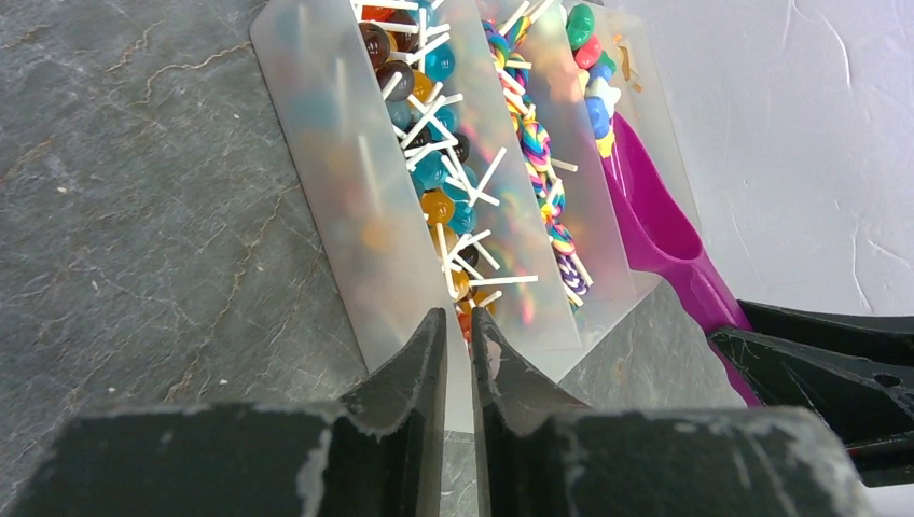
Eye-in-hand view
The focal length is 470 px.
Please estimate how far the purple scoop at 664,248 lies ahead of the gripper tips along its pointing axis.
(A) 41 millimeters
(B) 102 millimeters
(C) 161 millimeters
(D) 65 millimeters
B

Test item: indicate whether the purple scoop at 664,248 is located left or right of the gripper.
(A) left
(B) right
B

